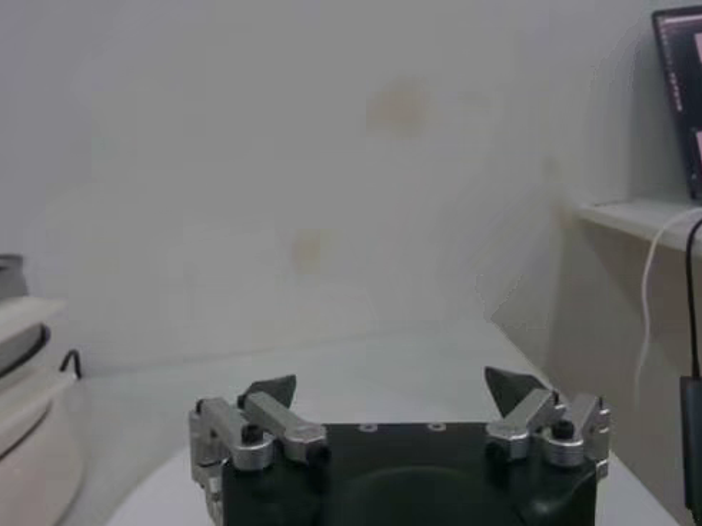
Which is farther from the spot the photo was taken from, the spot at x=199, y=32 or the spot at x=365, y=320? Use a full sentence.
Of the spot at x=199, y=32 and the spot at x=365, y=320, the camera is farther from the spot at x=365, y=320.
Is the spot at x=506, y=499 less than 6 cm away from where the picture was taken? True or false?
False
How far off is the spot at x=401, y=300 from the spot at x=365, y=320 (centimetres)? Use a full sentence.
Going straight from the spot at x=365, y=320 to the spot at x=401, y=300 covers 6.1 cm.
